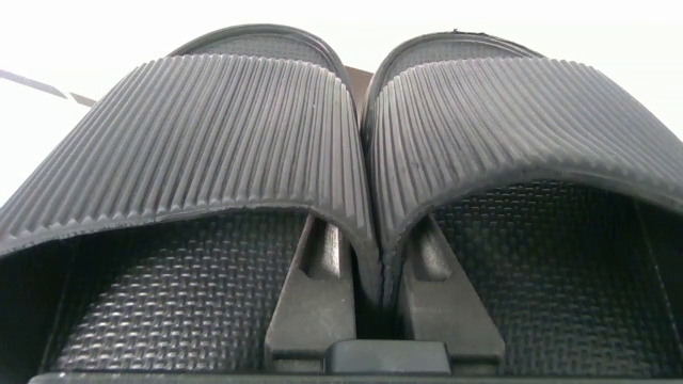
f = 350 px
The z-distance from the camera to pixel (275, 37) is 13.6 cm.
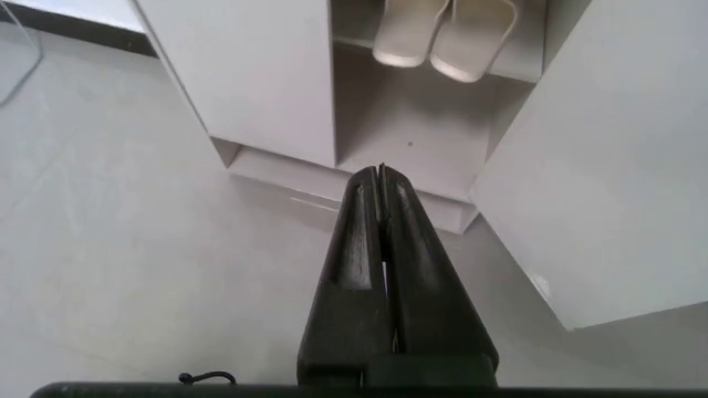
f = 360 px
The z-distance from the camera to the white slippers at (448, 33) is 52.5 cm.
